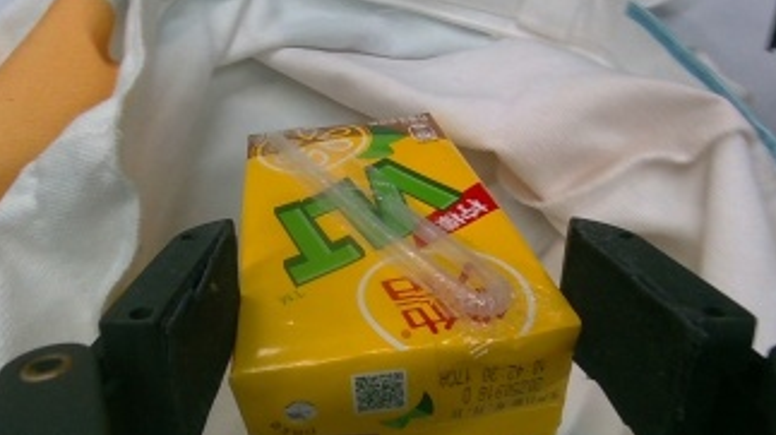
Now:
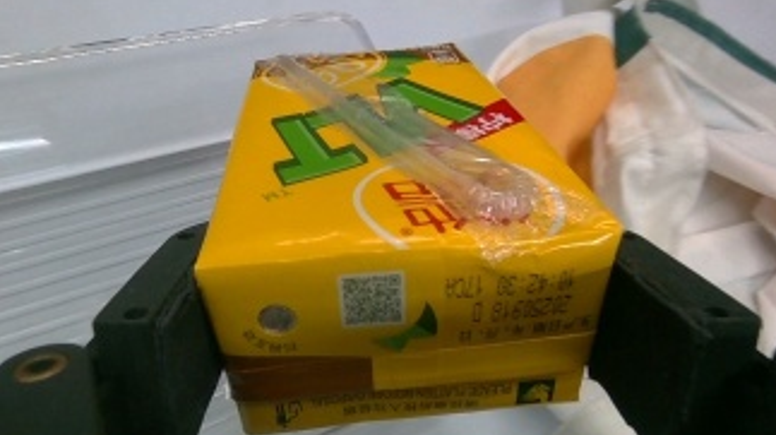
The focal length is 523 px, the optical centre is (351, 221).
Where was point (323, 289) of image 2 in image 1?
moved
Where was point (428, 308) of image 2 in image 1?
moved
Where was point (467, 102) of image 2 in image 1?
moved
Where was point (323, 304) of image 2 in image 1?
moved
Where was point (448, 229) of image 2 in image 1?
moved
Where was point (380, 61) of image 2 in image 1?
moved
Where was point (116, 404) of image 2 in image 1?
on the gripper
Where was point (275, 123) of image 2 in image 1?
moved
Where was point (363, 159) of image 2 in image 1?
moved
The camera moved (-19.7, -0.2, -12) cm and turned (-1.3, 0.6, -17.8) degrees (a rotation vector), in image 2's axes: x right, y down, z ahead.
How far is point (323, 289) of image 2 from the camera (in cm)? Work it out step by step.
Match in image 1: it moved, so can't triangulate
Depth ≈ 7.7 cm
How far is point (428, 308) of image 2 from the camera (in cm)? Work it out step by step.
Match in image 1: it moved, so can't triangulate
Depth ≈ 7.9 cm
